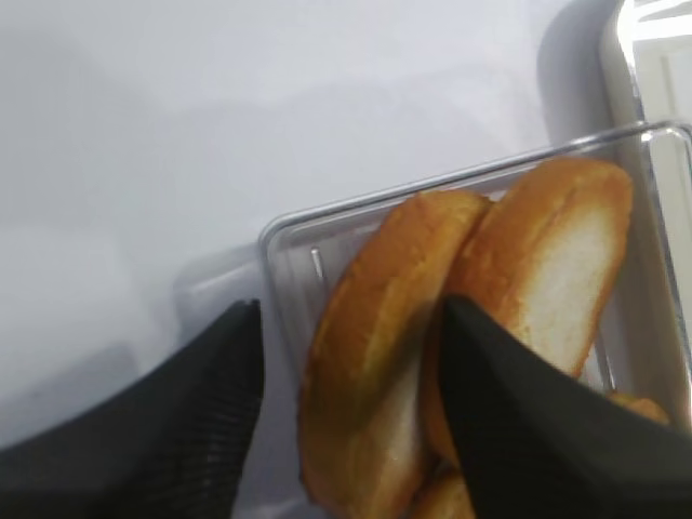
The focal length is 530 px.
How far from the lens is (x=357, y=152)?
0.645 feet

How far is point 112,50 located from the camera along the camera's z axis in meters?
0.18

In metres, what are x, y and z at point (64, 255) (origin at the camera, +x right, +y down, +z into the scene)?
(-0.098, 0.007, 0.186)

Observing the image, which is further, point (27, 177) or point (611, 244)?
point (27, 177)

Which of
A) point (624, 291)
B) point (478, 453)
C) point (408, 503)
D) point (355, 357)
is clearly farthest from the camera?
point (624, 291)

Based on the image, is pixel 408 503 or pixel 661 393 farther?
pixel 661 393

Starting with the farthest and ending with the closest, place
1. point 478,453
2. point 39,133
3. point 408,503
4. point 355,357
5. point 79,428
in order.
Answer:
point 39,133, point 408,503, point 355,357, point 478,453, point 79,428

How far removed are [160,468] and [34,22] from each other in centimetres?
17.6

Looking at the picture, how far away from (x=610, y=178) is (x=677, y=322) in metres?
0.08

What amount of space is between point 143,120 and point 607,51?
173 mm

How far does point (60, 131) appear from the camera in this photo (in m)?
0.18

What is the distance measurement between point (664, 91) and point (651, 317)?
0.289ft

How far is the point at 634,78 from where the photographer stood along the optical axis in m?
0.19

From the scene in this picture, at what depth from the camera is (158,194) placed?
0.618 ft

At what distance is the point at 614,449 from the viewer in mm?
60

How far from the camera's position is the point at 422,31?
0.20 m

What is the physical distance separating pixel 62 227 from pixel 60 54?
0.193 feet

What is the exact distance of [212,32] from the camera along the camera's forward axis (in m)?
0.19

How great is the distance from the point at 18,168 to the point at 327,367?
13.4cm

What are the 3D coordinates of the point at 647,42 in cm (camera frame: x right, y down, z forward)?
(11.6, -7.4, 20.6)

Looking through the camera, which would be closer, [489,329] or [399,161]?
[489,329]

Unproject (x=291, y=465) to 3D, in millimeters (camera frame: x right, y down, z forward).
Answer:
(-21, 87, 200)

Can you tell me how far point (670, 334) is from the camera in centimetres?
19.1
